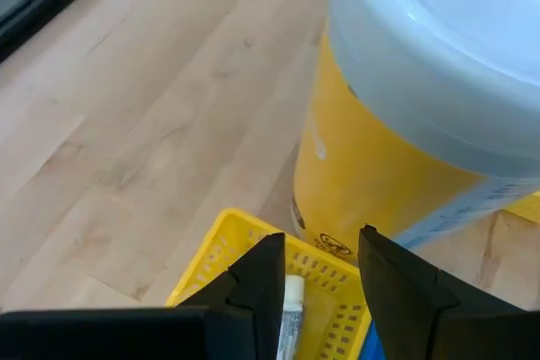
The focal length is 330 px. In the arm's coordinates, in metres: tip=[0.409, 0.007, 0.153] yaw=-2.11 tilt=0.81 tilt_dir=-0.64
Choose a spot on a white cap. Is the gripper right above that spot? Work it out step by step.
White cap: pixel (294, 281)
Going straight down, the gripper lands at: (281, 297)
Offset right in the image ~ 0.007 m
Offset up in the image ~ 0.009 m
Image right, in the arm's axes = (cos(yaw), sin(yaw)) = (cos(-2.11), sin(-2.11)) = (-0.513, -0.858)
Image up, in the arm's axes = (-sin(yaw), cos(yaw)) = (0.858, -0.513)
Move = offset right * image right + offset up * image up = 0.007 * (-0.513, -0.858) + 0.009 * (0.858, -0.513) = (0.004, -0.011) m
New position = tip + move = (0.409, 0.007) + (0.004, -0.011) = (0.413, -0.004) m
Distance to move = sqrt(0.004**2 + (-0.011)**2) = 0.012 m
Lined up (within 0.02 m)? 0.012 < 0.02, so yes
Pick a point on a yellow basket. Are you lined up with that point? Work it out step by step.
Yellow basket: pixel (337, 321)
Going straight down, the gripper lands at: (281, 297)
Offset right in the image ~ 0.037 m
Offset up in the image ~ -0.017 m
Image right, in the arm's axes = (cos(yaw), sin(yaw)) = (cos(-2.11), sin(-2.11)) = (-0.513, -0.858)
Image up, in the arm's axes = (-sin(yaw), cos(yaw)) = (0.858, -0.513)
Move = offset right * image right + offset up * image up = 0.037 * (-0.513, -0.858) + (-0.017) * (0.858, -0.513) = (-0.034, -0.023) m
New position = tip + move = (0.409, 0.007) + (-0.034, -0.023) = (0.375, -0.016) m
Distance to move = sqrt((-0.034)**2 + (-0.023)**2) = 0.041 m
Lined up (within 0.02 m)? 0.041 >= 0.02, so no
